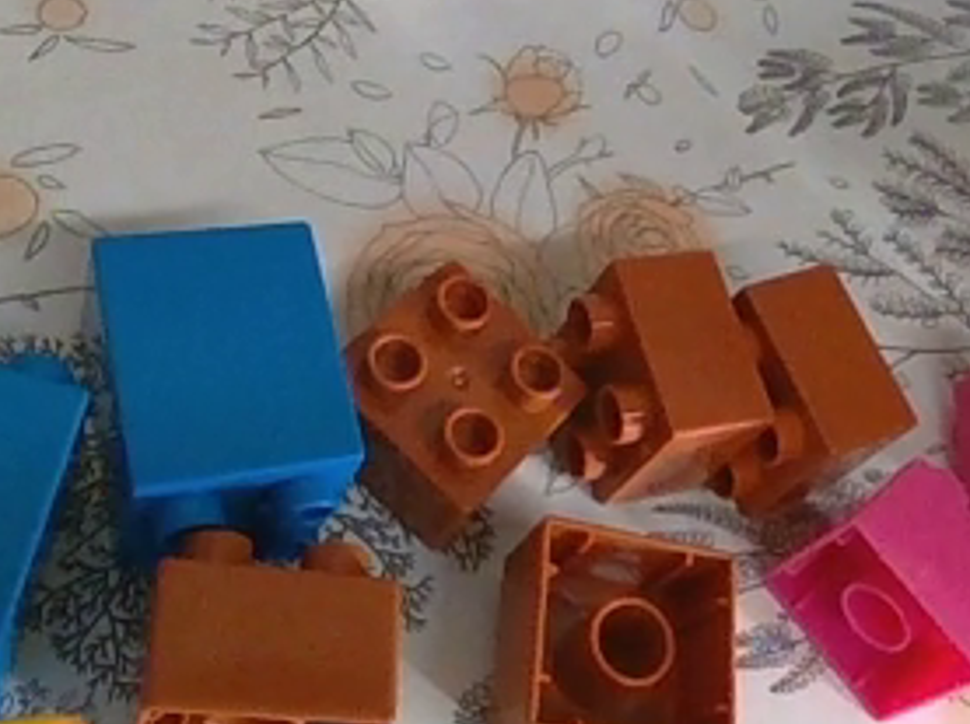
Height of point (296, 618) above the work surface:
32 mm.
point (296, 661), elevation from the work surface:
31 mm.
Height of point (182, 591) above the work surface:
31 mm.
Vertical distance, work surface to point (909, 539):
31 mm.
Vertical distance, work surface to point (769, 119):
0 mm.
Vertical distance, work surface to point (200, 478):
32 mm.
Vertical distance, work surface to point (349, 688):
32 mm.
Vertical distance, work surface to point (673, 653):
19 mm.
